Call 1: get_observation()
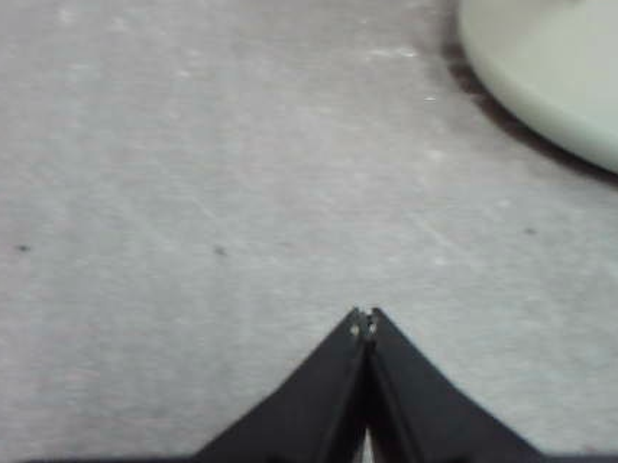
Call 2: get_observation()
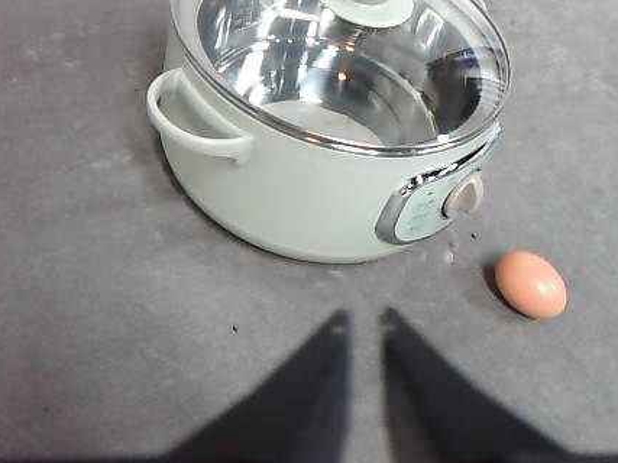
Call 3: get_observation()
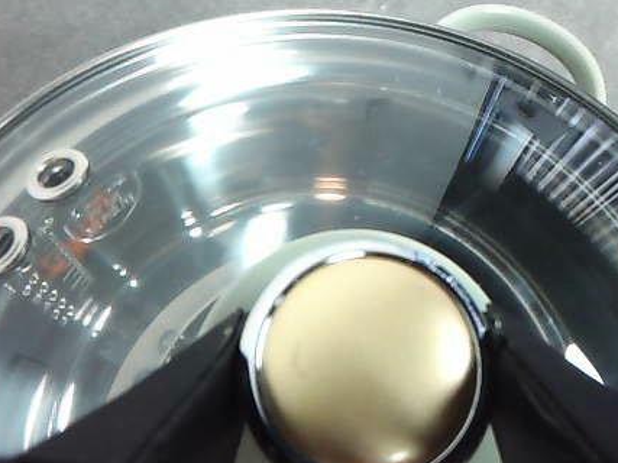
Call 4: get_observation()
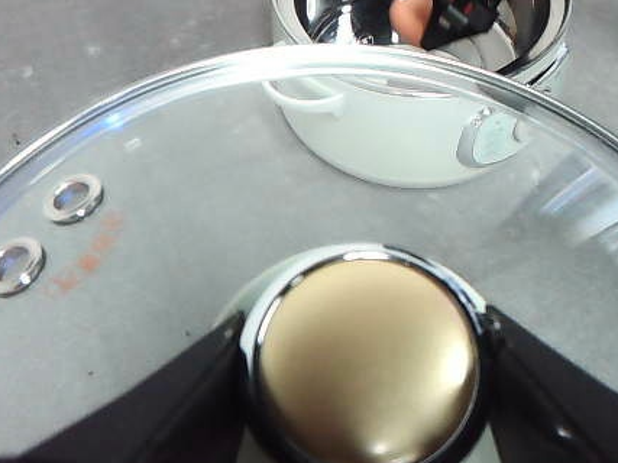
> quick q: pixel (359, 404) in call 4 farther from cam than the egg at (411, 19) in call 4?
No
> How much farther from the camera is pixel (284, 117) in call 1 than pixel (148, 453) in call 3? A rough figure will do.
26 cm
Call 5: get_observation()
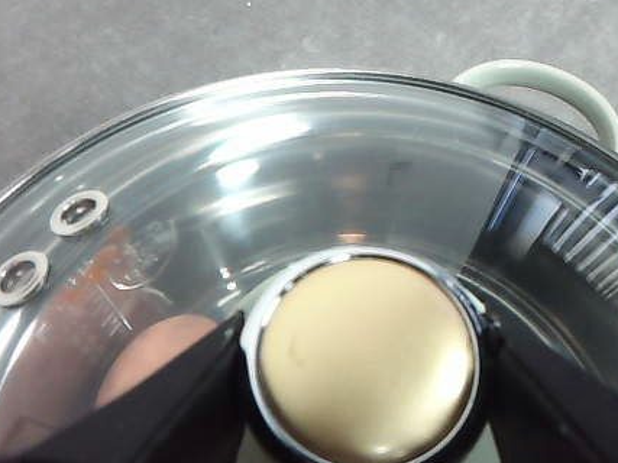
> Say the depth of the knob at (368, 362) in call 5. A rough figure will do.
11 cm
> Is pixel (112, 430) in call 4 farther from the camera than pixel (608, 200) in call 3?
No
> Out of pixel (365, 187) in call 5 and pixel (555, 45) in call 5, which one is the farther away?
Pixel (555, 45) in call 5
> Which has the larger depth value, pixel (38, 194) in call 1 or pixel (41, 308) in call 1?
Pixel (38, 194) in call 1
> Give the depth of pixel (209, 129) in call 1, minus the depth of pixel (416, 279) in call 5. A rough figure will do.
22 cm
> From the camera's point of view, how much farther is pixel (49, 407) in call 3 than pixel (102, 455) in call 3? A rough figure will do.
12 cm
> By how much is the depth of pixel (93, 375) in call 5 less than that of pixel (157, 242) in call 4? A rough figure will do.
34 cm
